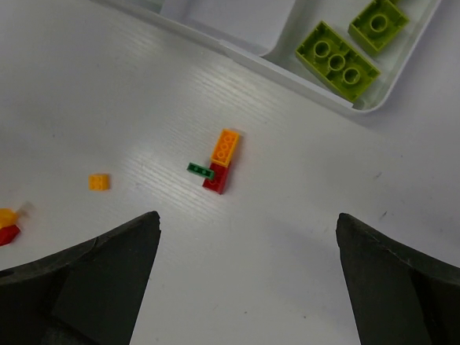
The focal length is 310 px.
1. What's the horizontal offset of the small orange brick from the tool tip in this view (millimetres)?
left: 159
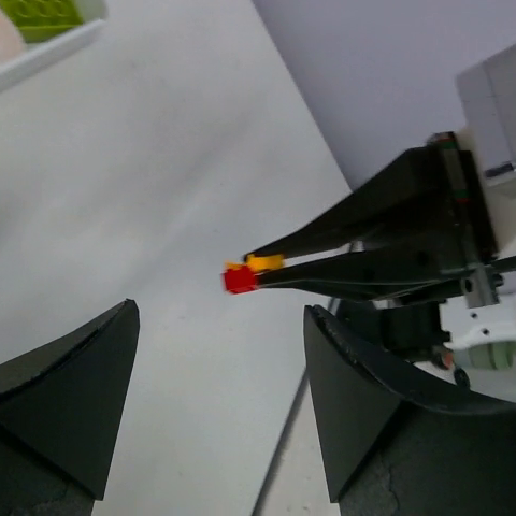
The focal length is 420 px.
2. What's the horizontal offset of the joined red brick at 239,277 from the tool tip in this view (millimetres)?
right: 7
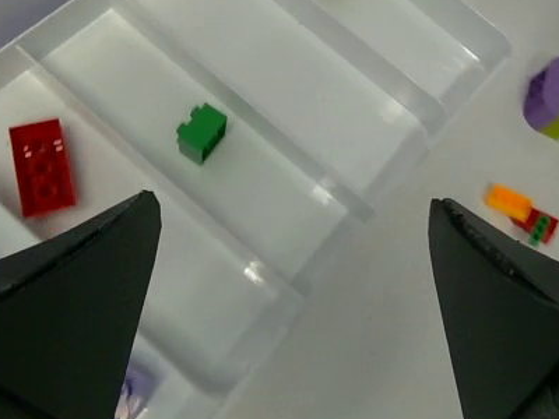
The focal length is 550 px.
3. What's the horizontal offset of the red brick at 42,166 from the tool tip in this view (millimetres)?
left: 175
